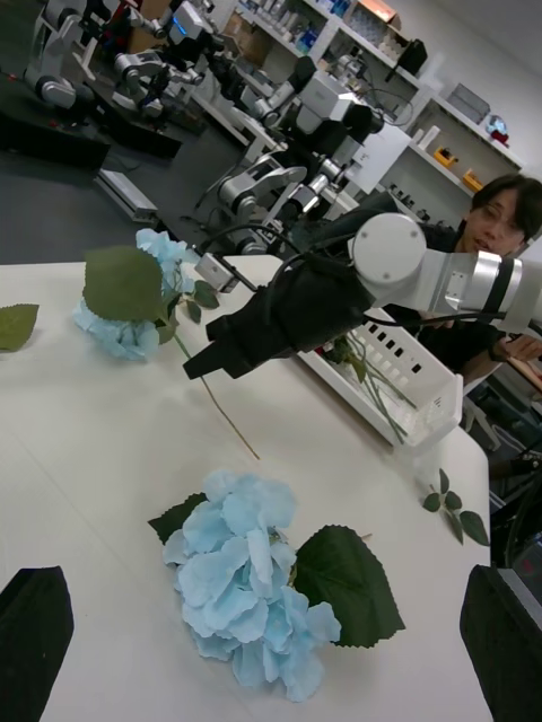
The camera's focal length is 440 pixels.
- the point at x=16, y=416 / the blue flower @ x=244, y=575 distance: 0.24m
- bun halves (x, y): bun halves not visible
